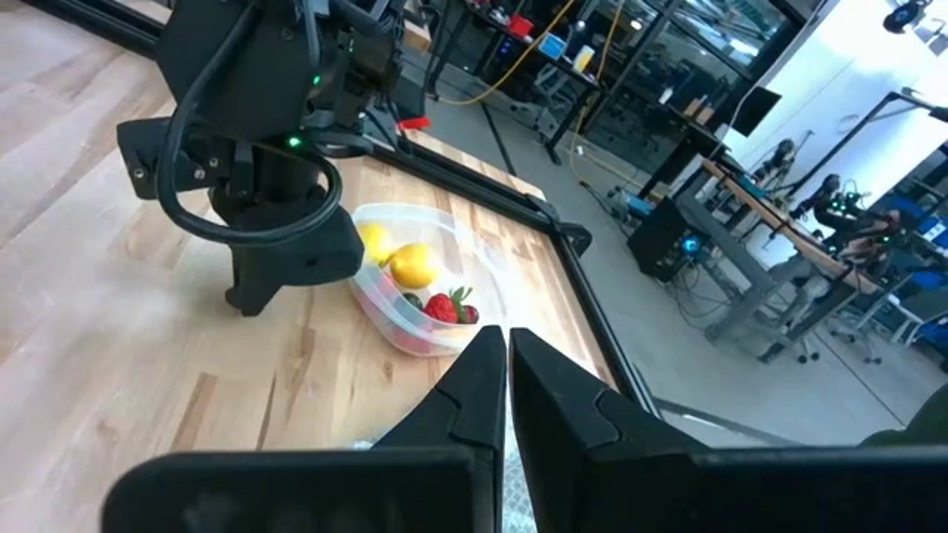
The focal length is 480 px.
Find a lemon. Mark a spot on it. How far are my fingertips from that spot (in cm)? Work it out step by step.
Where the fingertips would meet: pixel (518, 347), depth ~ 10.9 cm
Lemon: pixel (412, 265), depth ~ 45.3 cm
Ahead = object depth - fingertip depth = 45.3 - 10.9 = 34.4 cm
Right of the fingertips ~ -6.5 cm
Down from the fingertips ~ -1.8 cm
Distance = sqrt(ahead**2 + right**2 + down**2) = sqrt(34.4**2 + (-6.5)**2 + (-1.8)**2) = 35.1 cm
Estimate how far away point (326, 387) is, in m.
0.340
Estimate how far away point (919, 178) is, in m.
3.969
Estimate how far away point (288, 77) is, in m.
0.226
